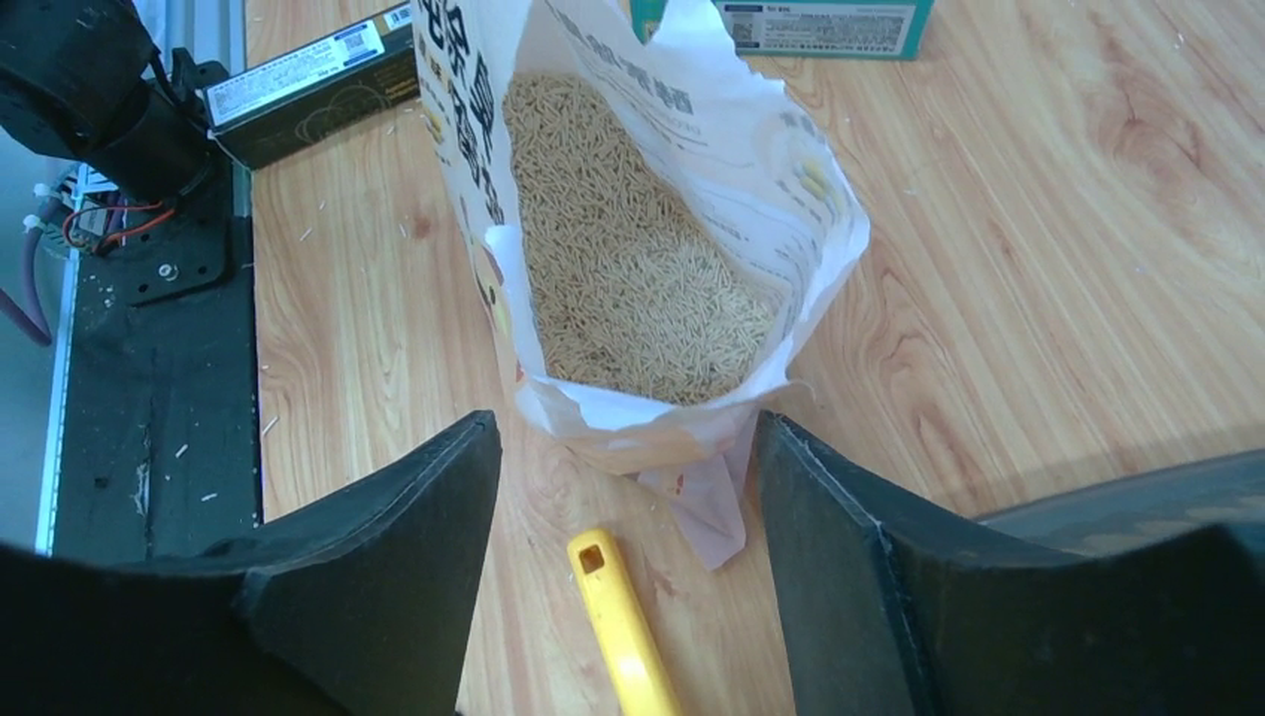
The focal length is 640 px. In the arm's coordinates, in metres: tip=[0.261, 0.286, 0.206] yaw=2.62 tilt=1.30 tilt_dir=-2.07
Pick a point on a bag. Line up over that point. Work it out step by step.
Bag: pixel (481, 41)
Going straight down, the gripper lands at: (647, 544)
Gap right in the image ≈ -0.027 m
Gap up in the image ≈ 0.089 m
Image right, in the arm's axes = (cos(yaw), sin(yaw)) = (cos(2.62), sin(2.62)) = (-0.867, 0.498)
Image up, in the arm's axes = (-sin(yaw), cos(yaw)) = (-0.498, -0.867)
Move = gap right × image right + gap up × image up = -0.027 × (-0.867, 0.498) + 0.089 × (-0.498, -0.867) = (-0.021, -0.091) m
Target = tip + move = (0.261, 0.286) + (-0.021, -0.091) = (0.240, 0.195) m
Distance to move = √((-0.021)² + (-0.091)²) = 0.093 m
Lined up before moving (within 0.02 m)? 0.093 ≥ 0.02, so no
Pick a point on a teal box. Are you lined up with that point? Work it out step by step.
Teal box: pixel (806, 29)
Going straight down, the gripper lands at: (647, 544)
Gap right in the image ≈ 0.108 m
Gap up in the image ≈ 0.311 m
Image right, in the arm's axes = (cos(yaw), sin(yaw)) = (cos(2.62), sin(2.62)) = (-0.867, 0.498)
Image up, in the arm's axes = (-sin(yaw), cos(yaw)) = (-0.498, -0.867)
Move = gap right × image right + gap up × image up = 0.108 × (-0.867, 0.498) + 0.311 × (-0.498, -0.867) = (-0.249, -0.216) m
Target = tip + move = (0.261, 0.286) + (-0.249, -0.216) = (0.012, 0.070) m
Distance to move = √((-0.249)² + (-0.216)²) = 0.330 m
Lined up (within 0.02 m)? 0.330 ≥ 0.02, so no
